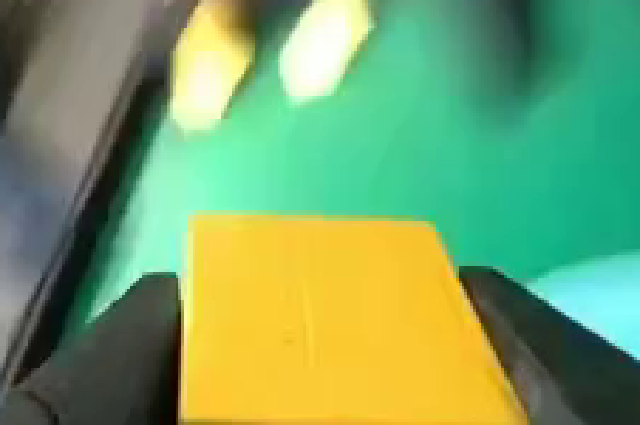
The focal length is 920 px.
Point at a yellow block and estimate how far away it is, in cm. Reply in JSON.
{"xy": [341, 369], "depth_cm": 8.4}
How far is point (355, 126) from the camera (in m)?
0.434
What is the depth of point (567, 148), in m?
0.335
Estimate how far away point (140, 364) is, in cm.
8.0
